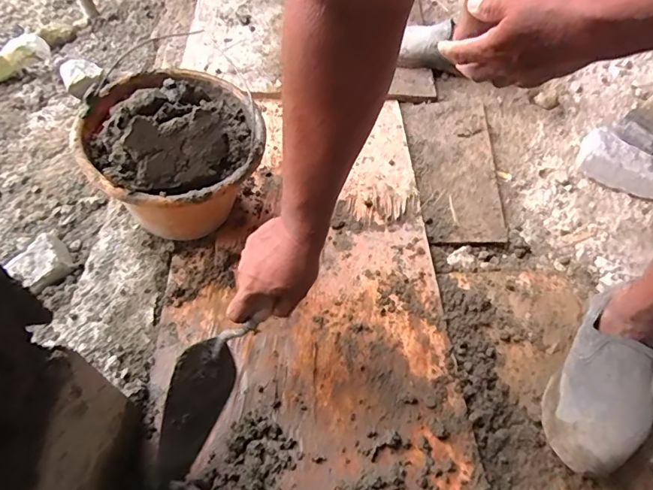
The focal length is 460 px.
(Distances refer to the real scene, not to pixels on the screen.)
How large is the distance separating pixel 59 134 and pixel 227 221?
1.553ft

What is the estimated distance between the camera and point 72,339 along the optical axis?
1.994ft

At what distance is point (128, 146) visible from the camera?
530 millimetres

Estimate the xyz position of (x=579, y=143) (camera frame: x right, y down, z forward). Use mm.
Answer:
(448, -181, 840)

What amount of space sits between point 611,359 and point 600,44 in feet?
1.18

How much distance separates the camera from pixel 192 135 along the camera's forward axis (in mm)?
557

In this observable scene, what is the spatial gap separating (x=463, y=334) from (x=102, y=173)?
1.669 ft

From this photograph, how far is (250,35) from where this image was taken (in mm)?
940

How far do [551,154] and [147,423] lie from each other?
772 millimetres

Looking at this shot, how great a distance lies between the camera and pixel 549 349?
2.043ft

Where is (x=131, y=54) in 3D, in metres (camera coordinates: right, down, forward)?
(-0.435, -0.424, 0.998)

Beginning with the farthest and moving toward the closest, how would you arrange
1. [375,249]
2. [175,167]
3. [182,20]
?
[182,20] > [375,249] > [175,167]

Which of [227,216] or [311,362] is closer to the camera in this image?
[311,362]

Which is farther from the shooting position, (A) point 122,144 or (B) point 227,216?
(B) point 227,216

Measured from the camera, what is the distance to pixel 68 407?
0.40 meters

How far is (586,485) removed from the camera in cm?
52.9

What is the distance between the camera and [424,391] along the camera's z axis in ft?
1.89

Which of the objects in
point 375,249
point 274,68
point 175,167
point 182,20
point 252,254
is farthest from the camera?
point 182,20

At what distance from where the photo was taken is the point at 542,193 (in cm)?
78.4

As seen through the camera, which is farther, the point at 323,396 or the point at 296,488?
the point at 323,396

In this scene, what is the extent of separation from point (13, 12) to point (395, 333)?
4.028 feet

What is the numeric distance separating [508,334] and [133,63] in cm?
91.3

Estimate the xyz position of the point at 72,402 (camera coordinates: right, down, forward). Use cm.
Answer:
(-23.1, 14.3, 40.4)
